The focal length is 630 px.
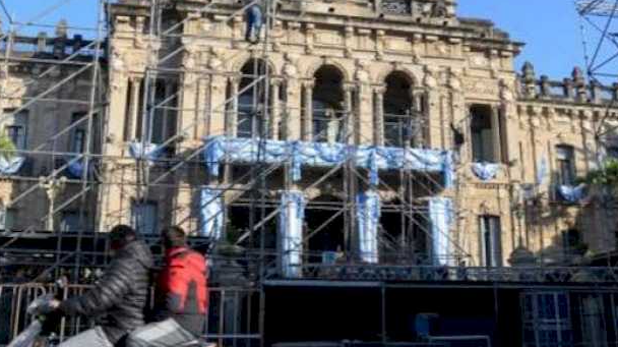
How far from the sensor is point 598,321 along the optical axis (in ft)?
41.3

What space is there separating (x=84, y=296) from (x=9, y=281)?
13.4m

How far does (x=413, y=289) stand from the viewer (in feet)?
59.2

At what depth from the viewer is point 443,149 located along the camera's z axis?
24273mm

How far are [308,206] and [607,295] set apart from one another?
11406 millimetres

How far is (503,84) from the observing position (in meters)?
27.2

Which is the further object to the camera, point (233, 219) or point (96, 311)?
point (233, 219)

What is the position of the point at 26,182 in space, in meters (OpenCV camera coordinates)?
(-11.01, 0.37, 24.87)

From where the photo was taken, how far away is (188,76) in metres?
23.8

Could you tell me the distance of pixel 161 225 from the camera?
23079 millimetres

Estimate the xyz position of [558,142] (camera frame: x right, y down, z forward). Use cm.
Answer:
(1188, -144, 3023)

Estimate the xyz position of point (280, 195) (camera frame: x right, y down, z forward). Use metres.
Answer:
(-1.01, 0.79, 22.14)

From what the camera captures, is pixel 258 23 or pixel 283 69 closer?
pixel 258 23

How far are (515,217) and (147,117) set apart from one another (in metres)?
15.4

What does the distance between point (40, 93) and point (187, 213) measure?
360 inches

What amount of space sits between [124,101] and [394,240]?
11288 mm

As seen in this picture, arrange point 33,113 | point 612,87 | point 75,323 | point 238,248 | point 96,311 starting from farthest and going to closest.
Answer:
point 612,87 > point 33,113 > point 238,248 > point 75,323 > point 96,311

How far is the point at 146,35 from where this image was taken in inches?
970

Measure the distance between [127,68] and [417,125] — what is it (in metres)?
11.2

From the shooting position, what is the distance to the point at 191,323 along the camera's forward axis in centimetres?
536

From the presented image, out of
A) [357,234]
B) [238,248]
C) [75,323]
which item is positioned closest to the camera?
[75,323]

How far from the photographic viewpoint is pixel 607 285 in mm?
18783

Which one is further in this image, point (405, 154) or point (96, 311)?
point (405, 154)
